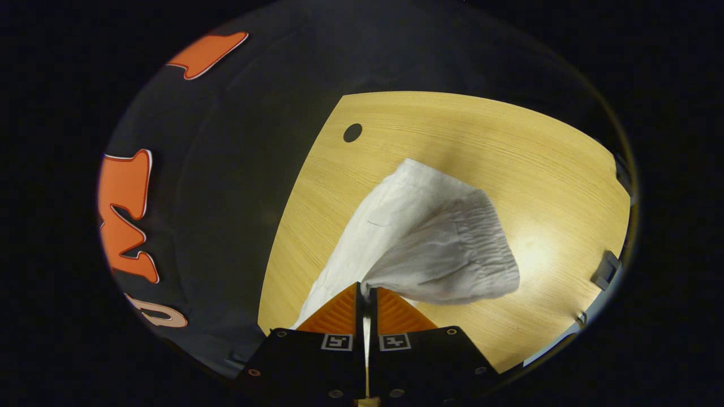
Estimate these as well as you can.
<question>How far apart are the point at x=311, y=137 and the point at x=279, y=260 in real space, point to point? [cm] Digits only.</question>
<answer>42.8</answer>
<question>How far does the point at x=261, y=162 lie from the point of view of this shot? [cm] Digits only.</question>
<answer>39.7</answer>
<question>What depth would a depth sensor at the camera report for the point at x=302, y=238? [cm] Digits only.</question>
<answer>42.5</answer>
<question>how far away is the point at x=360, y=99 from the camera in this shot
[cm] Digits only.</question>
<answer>42.5</answer>
